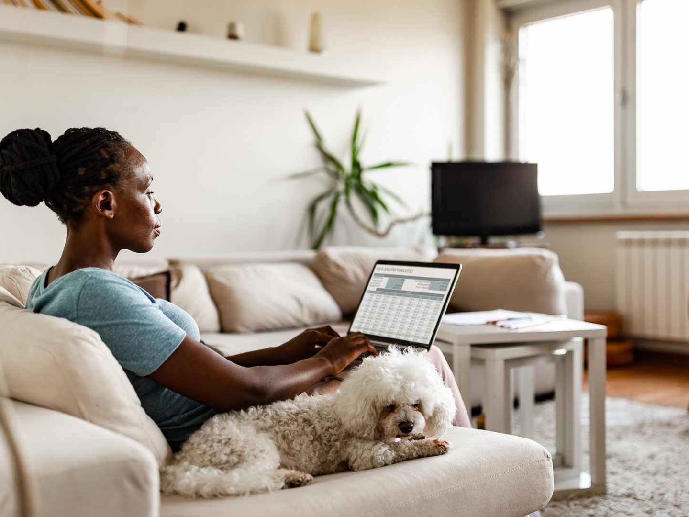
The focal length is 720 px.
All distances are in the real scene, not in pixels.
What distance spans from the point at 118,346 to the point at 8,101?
87.5 inches

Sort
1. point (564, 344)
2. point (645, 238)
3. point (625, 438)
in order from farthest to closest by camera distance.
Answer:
point (645, 238) → point (625, 438) → point (564, 344)

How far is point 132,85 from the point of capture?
3.47 metres

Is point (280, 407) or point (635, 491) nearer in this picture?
point (280, 407)

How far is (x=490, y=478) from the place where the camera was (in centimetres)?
125

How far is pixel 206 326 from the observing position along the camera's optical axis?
2.92 metres

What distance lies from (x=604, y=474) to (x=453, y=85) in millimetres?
3424

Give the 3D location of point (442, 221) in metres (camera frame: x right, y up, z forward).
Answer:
(0.56, 0.21, 4.10)

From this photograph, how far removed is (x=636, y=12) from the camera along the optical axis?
4534mm

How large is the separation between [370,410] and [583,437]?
187cm

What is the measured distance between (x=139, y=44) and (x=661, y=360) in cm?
346

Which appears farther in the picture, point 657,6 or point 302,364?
point 657,6

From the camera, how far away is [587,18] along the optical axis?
189 inches

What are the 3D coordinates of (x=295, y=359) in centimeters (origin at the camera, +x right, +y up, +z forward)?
(-10, -21, 146)

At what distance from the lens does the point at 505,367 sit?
2076mm

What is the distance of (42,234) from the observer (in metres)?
3.10

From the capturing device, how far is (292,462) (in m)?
1.20

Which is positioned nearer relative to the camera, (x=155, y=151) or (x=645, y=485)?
(x=645, y=485)

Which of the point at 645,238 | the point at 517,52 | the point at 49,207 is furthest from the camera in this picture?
the point at 517,52

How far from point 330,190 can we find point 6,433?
13.0ft

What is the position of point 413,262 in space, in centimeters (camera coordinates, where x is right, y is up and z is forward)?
(17, -1, 181)

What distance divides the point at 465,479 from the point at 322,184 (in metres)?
3.20

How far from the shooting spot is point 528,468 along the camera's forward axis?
132 cm
